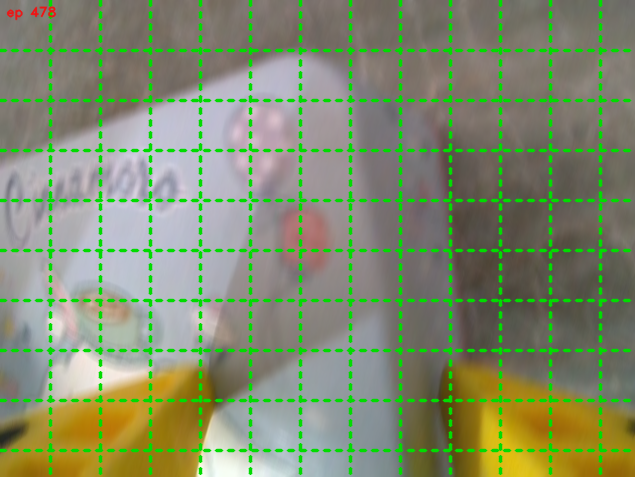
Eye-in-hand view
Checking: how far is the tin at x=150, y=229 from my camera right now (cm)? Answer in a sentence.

Its depth is about 9.7 centimetres.

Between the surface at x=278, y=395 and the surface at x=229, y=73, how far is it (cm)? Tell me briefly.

Roughly 13.5 centimetres in a straight line.

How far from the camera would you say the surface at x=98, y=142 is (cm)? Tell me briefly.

10.2 centimetres or so.

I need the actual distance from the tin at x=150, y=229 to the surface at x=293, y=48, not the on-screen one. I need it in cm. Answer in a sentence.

I'd say 9.3 centimetres.

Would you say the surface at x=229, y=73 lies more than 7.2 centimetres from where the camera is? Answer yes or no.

Yes.

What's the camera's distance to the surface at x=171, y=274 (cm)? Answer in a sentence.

Its depth is about 9.6 centimetres.

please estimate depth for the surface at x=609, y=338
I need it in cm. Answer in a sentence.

The camera is 11.5 centimetres from the surface at x=609, y=338.

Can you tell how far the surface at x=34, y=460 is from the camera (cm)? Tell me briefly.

Roughly 5.8 centimetres.

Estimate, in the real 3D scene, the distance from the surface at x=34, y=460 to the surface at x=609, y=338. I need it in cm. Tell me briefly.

Around 14.2 centimetres.

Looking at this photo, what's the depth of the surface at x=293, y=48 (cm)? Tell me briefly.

Roughly 14.9 centimetres.

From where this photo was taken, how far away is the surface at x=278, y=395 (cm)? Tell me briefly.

Looks like 8.6 centimetres.

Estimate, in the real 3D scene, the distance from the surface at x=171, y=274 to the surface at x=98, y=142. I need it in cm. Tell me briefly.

Around 4.1 centimetres, point to point.

